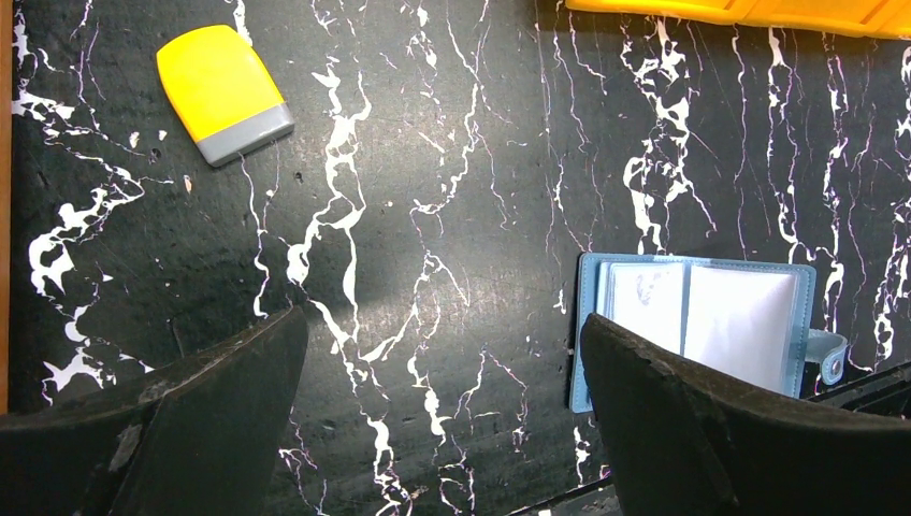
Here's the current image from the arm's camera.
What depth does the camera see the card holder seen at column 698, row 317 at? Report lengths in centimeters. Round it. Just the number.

32

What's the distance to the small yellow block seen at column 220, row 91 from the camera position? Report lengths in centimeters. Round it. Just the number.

20

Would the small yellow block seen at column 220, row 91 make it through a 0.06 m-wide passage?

yes

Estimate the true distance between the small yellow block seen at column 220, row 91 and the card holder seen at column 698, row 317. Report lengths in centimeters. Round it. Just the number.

31

